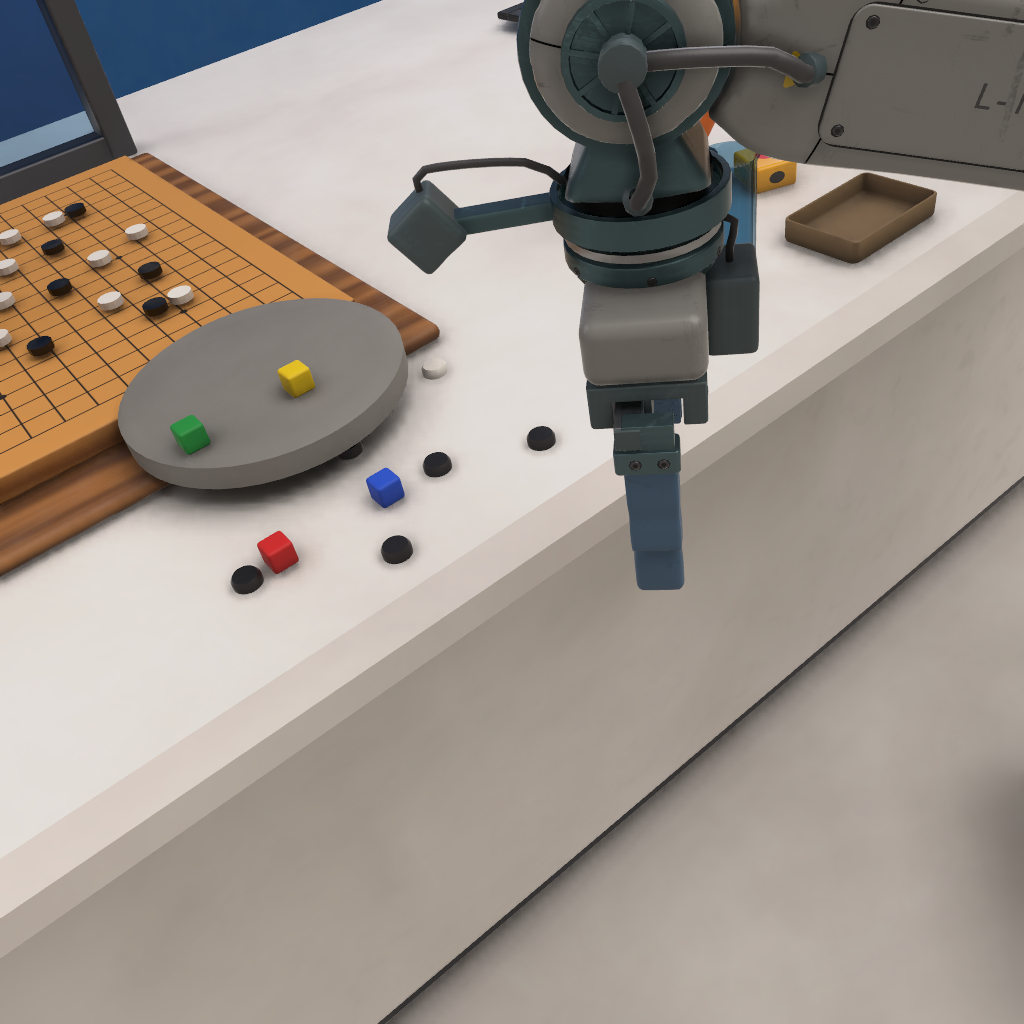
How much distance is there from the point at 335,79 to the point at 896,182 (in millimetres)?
999

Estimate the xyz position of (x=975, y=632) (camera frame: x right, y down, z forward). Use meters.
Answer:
(0.739, 0.192, 1.545)

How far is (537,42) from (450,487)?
1.629 ft

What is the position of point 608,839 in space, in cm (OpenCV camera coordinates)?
(13.8, 46.7, 138.2)

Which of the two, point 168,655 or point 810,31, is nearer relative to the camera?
point 810,31

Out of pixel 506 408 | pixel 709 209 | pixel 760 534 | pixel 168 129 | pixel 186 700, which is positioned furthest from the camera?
pixel 168 129

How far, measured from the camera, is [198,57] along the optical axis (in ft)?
7.74

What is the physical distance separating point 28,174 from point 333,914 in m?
1.13

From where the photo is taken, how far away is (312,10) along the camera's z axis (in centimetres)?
247.5

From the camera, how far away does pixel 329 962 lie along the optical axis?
1.05 meters

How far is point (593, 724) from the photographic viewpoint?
1.17 meters

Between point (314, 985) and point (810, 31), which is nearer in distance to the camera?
point (810, 31)

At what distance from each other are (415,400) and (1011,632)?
113.0 cm

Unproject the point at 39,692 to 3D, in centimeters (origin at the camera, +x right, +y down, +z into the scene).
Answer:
(-33.7, 12.9, 69.1)

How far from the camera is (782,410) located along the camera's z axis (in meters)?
0.83

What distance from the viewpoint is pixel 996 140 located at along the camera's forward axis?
323 millimetres

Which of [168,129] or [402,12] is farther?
[402,12]

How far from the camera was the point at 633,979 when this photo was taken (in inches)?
48.66

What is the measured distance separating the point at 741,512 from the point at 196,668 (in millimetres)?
689

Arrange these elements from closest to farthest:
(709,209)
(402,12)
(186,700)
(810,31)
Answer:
(810,31) → (709,209) → (186,700) → (402,12)

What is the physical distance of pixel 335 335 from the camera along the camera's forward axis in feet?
2.92

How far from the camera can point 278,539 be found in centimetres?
73.9

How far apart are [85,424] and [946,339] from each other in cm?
104.4
